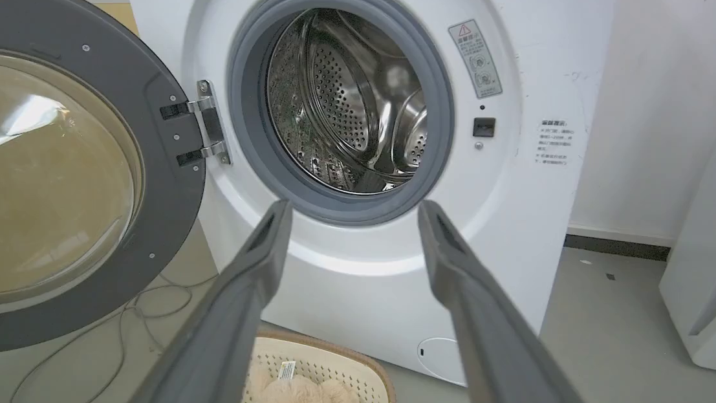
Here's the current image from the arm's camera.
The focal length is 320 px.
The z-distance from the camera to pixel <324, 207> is 0.512 m.
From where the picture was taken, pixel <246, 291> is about 0.074 m away.
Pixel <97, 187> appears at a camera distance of 0.398 m.
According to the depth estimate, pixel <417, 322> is 0.518 m from the camera.
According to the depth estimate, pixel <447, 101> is 0.356 m from the camera.
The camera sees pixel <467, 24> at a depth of 0.314 m.
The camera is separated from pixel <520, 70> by 0.301 m.
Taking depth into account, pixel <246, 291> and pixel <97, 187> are 0.453 m apart.
